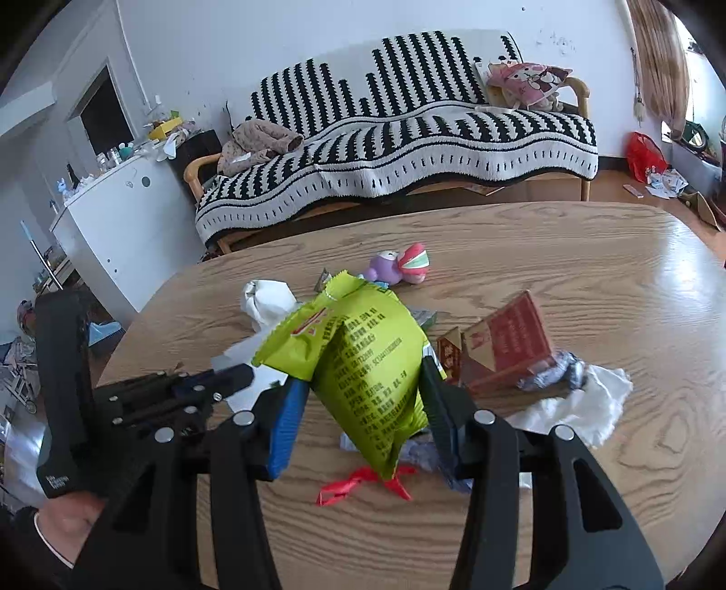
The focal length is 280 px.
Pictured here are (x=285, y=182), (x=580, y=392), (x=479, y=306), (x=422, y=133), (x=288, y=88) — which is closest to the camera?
(x=580, y=392)

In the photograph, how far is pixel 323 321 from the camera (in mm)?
104

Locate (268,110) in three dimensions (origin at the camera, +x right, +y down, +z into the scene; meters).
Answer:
(-0.511, -0.993, 1.171)

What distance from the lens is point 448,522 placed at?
0.14m

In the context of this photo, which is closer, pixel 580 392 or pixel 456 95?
pixel 580 392

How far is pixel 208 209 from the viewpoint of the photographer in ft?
3.20

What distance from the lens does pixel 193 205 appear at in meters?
1.51

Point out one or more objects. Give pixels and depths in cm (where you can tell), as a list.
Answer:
- green snack bag [363,368]: 9.6 cm
- white cabinet [118,227]

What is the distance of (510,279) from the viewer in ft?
0.91

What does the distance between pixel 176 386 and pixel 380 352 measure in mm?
153

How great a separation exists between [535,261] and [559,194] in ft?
2.84

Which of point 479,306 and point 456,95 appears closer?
point 479,306

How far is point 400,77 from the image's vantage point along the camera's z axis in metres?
1.02

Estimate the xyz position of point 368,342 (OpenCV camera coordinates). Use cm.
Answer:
(0.1, 1.6, 10.0)

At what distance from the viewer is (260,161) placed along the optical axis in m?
1.01

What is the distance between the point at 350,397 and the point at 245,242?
45.11 inches

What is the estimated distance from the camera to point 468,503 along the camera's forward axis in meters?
0.14

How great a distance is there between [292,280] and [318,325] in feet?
0.98
